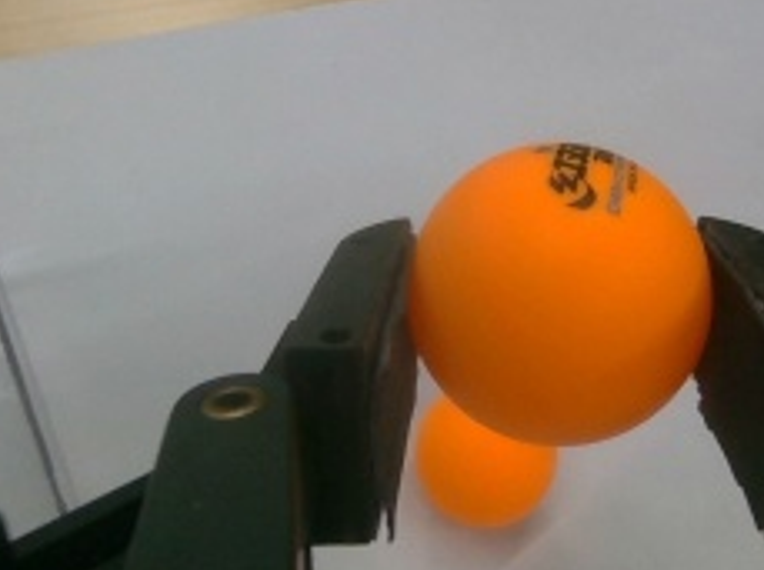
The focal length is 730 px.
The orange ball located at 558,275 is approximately 3.3 cm in width.
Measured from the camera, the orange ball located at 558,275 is 7.1 cm away.
